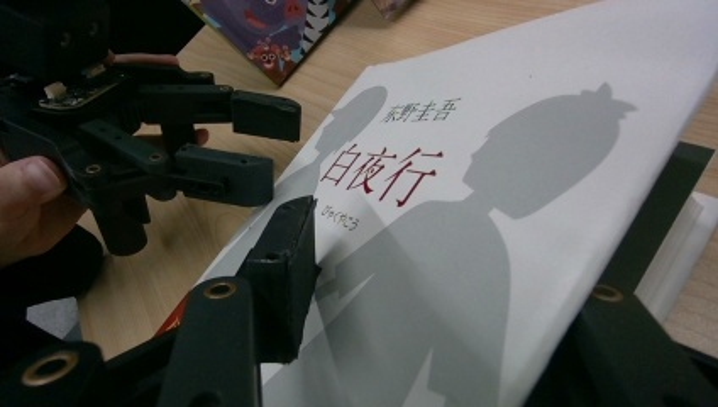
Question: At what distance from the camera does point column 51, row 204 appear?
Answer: roughly 8.3 inches

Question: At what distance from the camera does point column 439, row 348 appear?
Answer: roughly 2.5 inches

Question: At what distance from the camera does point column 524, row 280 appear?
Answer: roughly 2.4 inches

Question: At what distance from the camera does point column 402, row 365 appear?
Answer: roughly 2.7 inches

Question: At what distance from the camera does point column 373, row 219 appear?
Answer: roughly 3.8 inches

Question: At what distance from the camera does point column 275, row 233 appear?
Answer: roughly 3.1 inches

